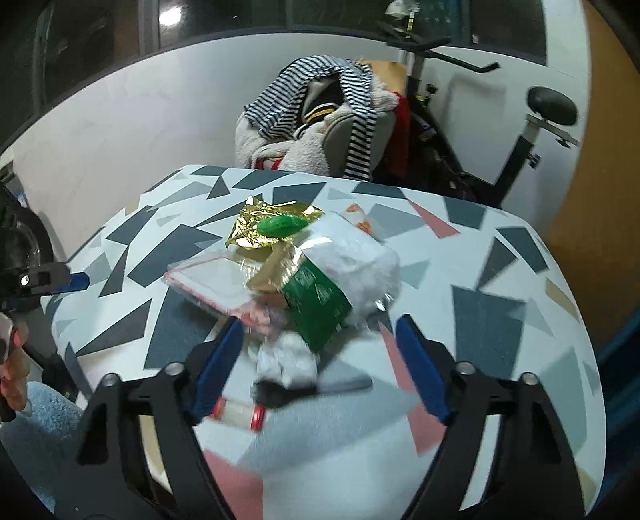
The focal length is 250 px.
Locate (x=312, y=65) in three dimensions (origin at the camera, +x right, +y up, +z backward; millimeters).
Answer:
(-30, 669, -676)

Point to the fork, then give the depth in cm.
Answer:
[312,390], 19.0 cm

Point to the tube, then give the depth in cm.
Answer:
(238, 414), 17.1 cm

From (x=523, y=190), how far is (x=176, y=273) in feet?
4.01

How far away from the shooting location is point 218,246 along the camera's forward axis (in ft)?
1.15

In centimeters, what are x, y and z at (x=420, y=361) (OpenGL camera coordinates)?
(3.9, -4.1, -8.5)

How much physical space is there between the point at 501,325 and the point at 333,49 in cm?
135.7

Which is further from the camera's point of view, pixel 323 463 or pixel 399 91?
pixel 399 91

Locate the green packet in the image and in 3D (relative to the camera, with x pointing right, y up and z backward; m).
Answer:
[316,302], at (-0.003, -0.037, -0.193)

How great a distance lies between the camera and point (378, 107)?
670 millimetres

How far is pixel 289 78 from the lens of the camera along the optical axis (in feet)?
2.44

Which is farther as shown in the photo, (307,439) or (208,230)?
(208,230)

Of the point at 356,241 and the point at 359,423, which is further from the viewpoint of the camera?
the point at 356,241

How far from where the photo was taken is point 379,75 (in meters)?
0.73

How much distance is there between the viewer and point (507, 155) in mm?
799

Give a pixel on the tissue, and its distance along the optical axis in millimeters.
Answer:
(286, 358), 177 millimeters

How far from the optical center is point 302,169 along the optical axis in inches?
25.84

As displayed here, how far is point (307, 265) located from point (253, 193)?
1.103 feet

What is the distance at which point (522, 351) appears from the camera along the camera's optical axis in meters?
0.19

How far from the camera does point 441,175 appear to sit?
0.89 m

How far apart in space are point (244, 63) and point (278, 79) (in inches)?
10.25
